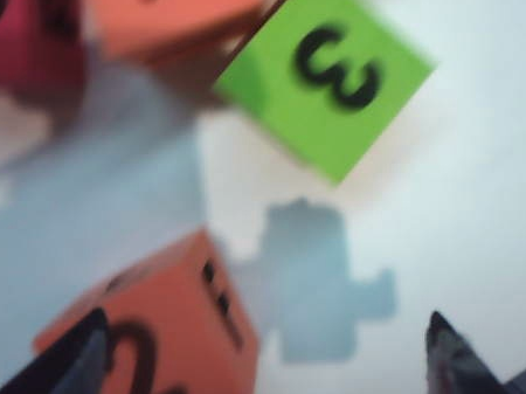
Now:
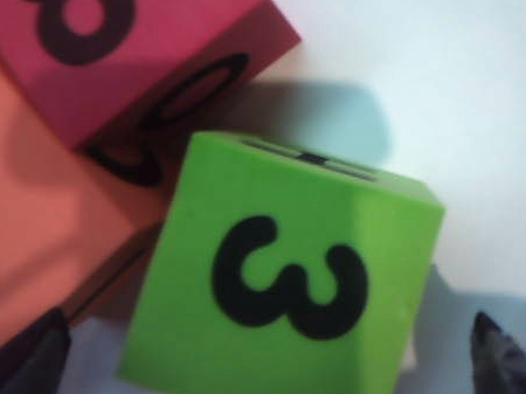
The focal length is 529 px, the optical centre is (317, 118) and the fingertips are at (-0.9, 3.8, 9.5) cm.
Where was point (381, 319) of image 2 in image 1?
[374, 115]
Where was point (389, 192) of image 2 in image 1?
[407, 48]
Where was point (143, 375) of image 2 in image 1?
[230, 91]
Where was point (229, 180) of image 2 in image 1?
out of view
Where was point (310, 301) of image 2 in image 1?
[341, 90]
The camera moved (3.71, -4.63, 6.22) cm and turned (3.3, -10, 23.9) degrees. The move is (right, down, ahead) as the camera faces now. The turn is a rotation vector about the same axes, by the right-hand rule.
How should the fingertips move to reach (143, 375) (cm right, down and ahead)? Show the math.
Match in image 1: (230, 91)
Lens distortion: small
Corrected for the turn = (230, 91) rotated by (-3.3, 10, -23.9) degrees = (323, 139)
Disparity in y = 139 − 375 = -236 px
Pixels from centre = 139 − 118 = 21 px
Depth = (focal length × move down − pixels from centre × move ahead) / disparity = (529 × (-4.63) − 21 × 6.22) / (-236) = (-2449.27 − 130.62) / (-236) = -2579.89 / (-236) = 10.9 cm
Right of the camera = (x − centre x) × depth / focal length = (143 − 317) × 10.9 / 529 = -3.6 cm
Down from the camera = (y − centre y) × depth / focal length = (375 − 118) × 10.9 / 529 = 5.3 cm
Offset = (right, down, depth) − fingertips = (-3.6, 5.3, 10.9) − (-0.9, 3.8, 9.5) = (-2.7, 1.5, 1.4) cm
Would closing now pinch that exact spot? no
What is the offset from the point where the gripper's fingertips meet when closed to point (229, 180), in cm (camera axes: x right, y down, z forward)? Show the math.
Match in image 1: out of view, so can't triangulate
Depth ≈ 10.1 cm
Right of the camera = (x − centre x) × depth / focal length = (229 − 317) × 10.1 / 529 = -1.7 cm
Down from the camera = (y − centre y) × depth / focal length = (180 − 118) × 10.1 / 529 = 1.2 cm
Offset = (right, down, depth) − fingertips = (-1.7, 1.2, 10.1) − (-0.9, 3.8, 9.5) = (-0.8, -2.6, 0.6) cm
Would closing now pinch that exact spot? no
